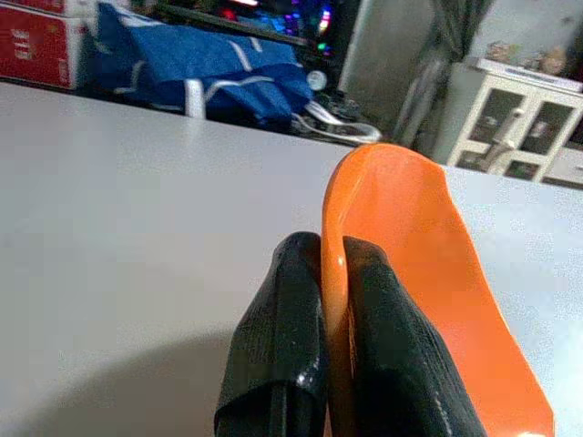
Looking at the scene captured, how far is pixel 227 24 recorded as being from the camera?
37.24 inches

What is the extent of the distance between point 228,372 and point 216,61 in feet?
2.05

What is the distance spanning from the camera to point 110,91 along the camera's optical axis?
0.63 metres

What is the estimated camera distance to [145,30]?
0.57 meters

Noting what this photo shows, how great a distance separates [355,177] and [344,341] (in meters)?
0.05

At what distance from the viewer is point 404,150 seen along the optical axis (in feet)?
0.50

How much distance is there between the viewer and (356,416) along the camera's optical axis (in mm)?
61

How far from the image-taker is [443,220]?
0.19m

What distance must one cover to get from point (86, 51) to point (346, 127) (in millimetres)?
498

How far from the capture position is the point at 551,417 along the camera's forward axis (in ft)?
0.60

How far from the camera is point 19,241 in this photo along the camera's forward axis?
0.26 meters

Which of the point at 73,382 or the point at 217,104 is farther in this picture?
the point at 217,104

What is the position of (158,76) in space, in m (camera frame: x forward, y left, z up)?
(0.569, 0.207, 0.221)

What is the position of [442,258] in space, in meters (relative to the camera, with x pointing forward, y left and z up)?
(0.200, -0.081, -0.021)

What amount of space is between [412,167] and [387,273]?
0.10 m

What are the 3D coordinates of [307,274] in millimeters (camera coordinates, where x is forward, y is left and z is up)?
(73, -3, -11)

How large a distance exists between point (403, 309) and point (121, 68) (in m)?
0.68

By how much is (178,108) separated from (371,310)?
62.6cm

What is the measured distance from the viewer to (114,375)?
0.617 feet

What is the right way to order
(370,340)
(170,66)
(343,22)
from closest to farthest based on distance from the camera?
(370,340) → (170,66) → (343,22)

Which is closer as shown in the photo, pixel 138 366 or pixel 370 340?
pixel 370 340

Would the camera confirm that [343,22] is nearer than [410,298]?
No

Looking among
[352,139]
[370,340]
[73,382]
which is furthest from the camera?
[352,139]
